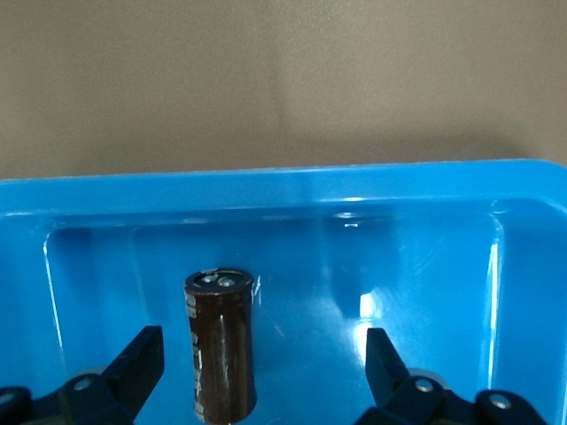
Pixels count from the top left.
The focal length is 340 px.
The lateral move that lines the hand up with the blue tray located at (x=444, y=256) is 8 cm right.
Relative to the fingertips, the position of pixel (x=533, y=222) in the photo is higher.
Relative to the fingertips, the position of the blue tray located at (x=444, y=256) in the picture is higher.
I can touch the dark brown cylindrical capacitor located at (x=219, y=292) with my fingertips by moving 2 cm left, 3 cm up and 2 cm back.
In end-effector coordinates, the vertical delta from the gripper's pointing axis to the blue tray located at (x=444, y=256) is 4 cm up.
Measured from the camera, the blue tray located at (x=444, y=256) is 16 cm away.
